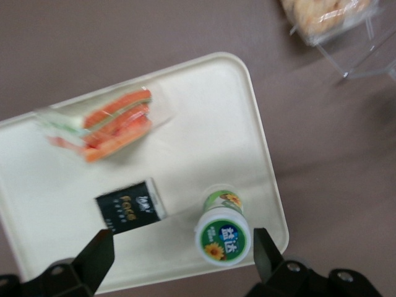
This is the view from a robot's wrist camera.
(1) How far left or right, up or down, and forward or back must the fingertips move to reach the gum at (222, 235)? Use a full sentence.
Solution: I can touch the gum at (222, 235) with my fingertips by moving 3.1 centimeters right, 3.9 centimeters down and 6.9 centimeters forward.
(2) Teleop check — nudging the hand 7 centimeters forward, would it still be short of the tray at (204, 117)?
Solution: Yes
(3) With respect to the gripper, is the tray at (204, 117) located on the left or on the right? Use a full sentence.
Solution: In this image, the tray at (204, 117) sits on the gripper's right.
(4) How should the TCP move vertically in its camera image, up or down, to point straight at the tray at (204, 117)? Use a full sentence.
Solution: To point straight at the tray at (204, 117), the robot's hand shifts in its camera picture up.
